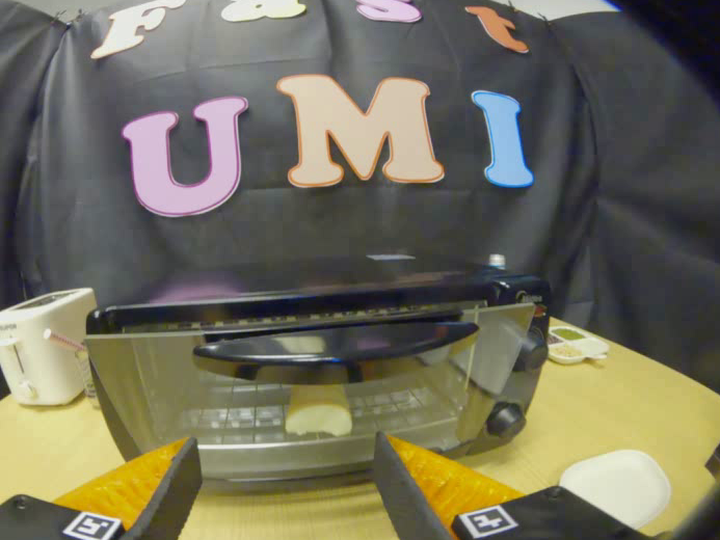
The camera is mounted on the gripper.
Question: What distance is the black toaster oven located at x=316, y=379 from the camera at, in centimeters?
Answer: 15.0 centimetres

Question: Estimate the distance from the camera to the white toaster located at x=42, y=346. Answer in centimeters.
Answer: 30.1 centimetres

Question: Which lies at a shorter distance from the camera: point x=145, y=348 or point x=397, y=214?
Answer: point x=145, y=348

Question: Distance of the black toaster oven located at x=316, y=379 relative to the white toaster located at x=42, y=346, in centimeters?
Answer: 43.9 centimetres

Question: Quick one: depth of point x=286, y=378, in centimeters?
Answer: 14.8 centimetres

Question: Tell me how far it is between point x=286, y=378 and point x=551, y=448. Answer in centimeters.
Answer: 32.9 centimetres

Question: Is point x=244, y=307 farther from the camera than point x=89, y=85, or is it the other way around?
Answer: point x=89, y=85

